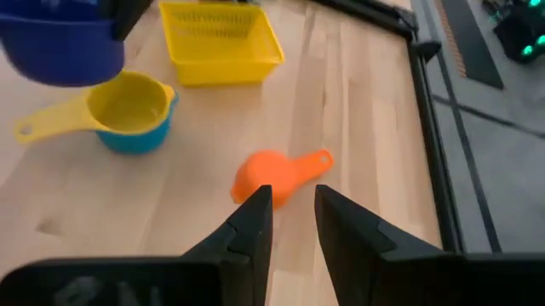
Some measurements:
Q: Relative to my fingertips, how far to the side is the light blue cup near (132, 115)?
A: left by 0.178 m
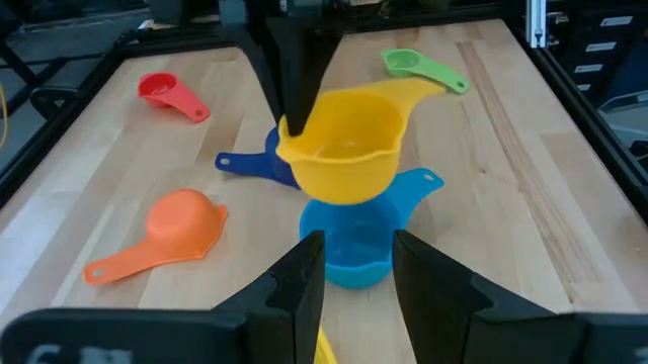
Q: Relative to my fingertips, how far to the side is the orange cup near (183, 228)?
A: left by 0.148 m
